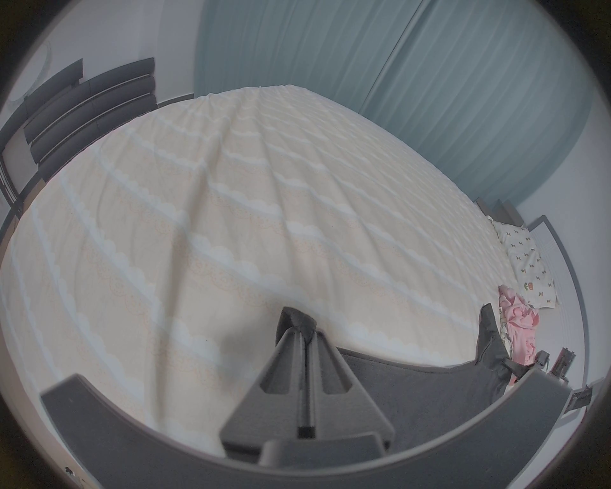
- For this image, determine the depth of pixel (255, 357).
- 4.6 inches
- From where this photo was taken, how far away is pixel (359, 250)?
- 8.3 inches
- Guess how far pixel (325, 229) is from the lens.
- 8.2 inches
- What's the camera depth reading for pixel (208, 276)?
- 5.4 inches
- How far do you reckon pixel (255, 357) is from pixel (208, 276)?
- 3.2 inches
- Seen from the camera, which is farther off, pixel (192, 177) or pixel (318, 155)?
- pixel (318, 155)
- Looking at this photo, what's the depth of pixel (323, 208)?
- 9.0 inches
